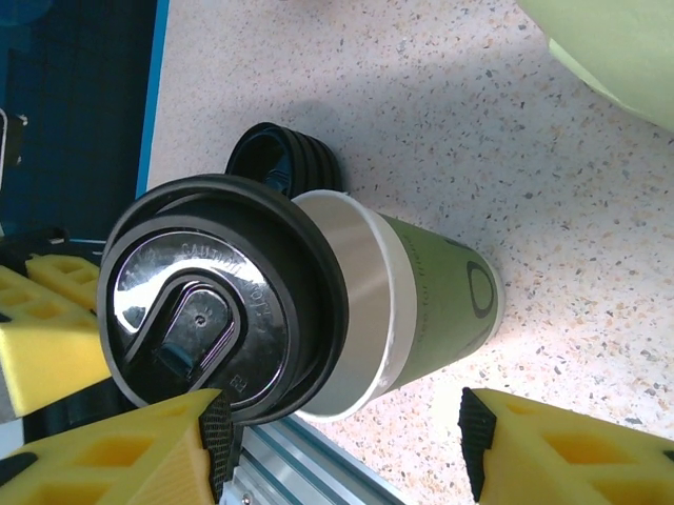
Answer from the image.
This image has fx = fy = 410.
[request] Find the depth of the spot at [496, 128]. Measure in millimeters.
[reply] 223
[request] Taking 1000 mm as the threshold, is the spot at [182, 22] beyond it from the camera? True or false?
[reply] false
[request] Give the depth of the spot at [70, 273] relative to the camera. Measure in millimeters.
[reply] 171
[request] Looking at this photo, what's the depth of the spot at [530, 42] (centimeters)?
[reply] 21.3
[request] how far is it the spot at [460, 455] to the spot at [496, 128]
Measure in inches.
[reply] 7.1
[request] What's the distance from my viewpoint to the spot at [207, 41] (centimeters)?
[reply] 48.7
